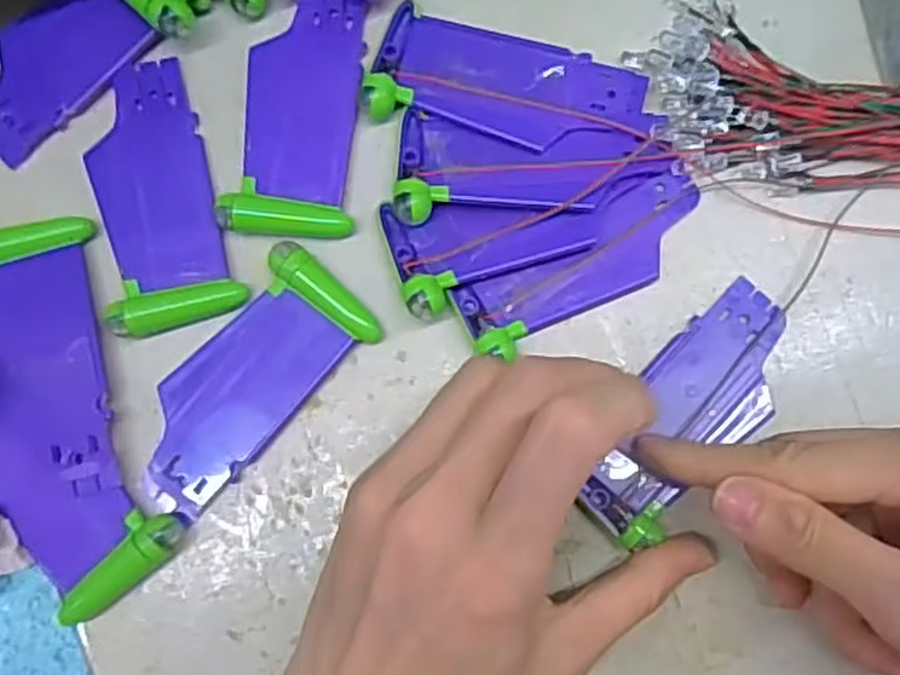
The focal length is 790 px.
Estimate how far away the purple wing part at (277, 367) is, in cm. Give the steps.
Edge pixels: (351, 291), (147, 495)
Actual size ~ 9.2 cm
Size in pixels = sqrt((351 - 147)**2 + (495 - 291)**2) = 288 px
Depth = focal length * actual size / size in pixels = 790 * 9.2 / 288 = 25.2 cm
